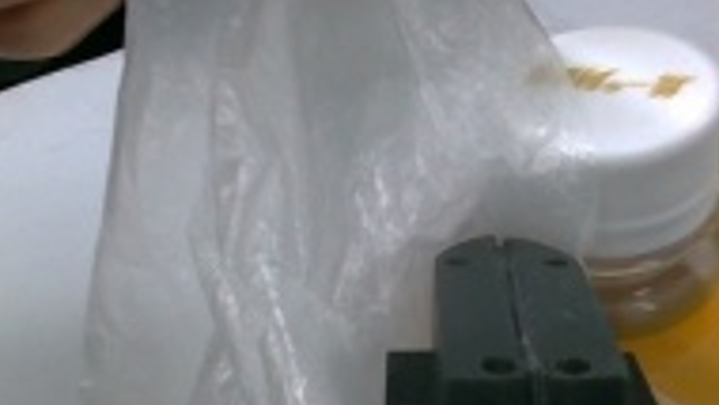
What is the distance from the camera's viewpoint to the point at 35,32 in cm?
17.7

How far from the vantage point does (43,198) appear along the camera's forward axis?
1.297 feet

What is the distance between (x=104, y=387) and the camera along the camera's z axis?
0.983 ft

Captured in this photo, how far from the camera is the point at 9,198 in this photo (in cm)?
40.0

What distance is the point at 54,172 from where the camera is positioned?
1.343 feet
